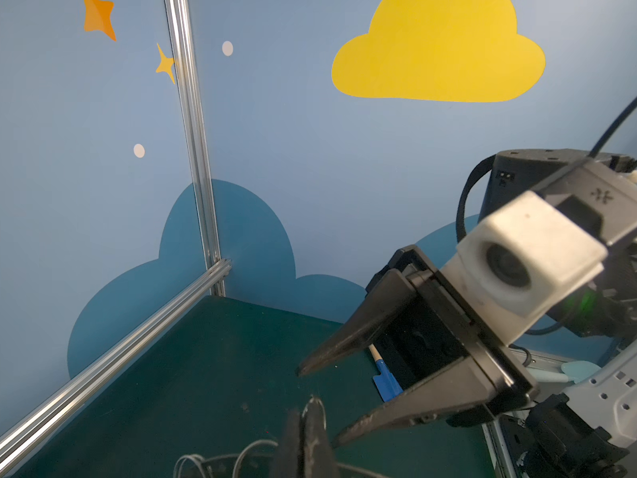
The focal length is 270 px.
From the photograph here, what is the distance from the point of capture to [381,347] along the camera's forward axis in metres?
0.187

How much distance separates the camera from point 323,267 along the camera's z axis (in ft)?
2.347

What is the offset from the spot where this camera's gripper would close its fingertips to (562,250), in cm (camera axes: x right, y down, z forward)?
(9.4, -5.5, 1.3)

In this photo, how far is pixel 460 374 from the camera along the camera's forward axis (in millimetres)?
140

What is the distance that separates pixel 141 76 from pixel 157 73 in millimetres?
42

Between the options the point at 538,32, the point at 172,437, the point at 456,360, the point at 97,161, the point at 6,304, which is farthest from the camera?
the point at 538,32

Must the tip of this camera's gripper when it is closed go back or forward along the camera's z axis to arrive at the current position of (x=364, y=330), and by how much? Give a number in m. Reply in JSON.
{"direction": "forward", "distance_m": 0.075}

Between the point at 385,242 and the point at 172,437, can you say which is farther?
the point at 385,242

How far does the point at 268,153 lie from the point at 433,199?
1.260 feet

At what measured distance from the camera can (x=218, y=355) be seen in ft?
1.911

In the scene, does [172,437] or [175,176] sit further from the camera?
[175,176]

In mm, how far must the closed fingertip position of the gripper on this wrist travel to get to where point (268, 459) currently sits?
422

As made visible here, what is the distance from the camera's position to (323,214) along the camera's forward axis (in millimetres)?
668

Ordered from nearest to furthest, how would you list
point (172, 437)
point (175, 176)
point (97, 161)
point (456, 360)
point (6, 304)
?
point (456, 360) < point (6, 304) < point (172, 437) < point (97, 161) < point (175, 176)

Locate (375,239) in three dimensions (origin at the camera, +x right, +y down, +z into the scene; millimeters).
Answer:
(135, 6, 661)

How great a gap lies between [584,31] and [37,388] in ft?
3.275

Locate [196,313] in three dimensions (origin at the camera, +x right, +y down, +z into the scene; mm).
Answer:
(-339, 193, 702)

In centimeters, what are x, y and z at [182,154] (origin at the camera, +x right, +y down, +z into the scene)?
(-32.5, -18.3, 63.2)

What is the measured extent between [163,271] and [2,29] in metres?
0.417

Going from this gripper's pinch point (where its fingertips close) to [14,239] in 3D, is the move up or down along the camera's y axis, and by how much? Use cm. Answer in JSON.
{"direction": "up", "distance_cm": 6.0}

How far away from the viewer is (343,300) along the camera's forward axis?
734mm

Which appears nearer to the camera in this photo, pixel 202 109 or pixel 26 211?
pixel 26 211

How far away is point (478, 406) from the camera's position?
0.136 meters

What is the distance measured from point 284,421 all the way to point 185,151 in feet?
1.947

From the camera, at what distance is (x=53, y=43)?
0.381 meters

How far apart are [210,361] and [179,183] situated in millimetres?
393

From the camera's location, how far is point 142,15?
512 mm
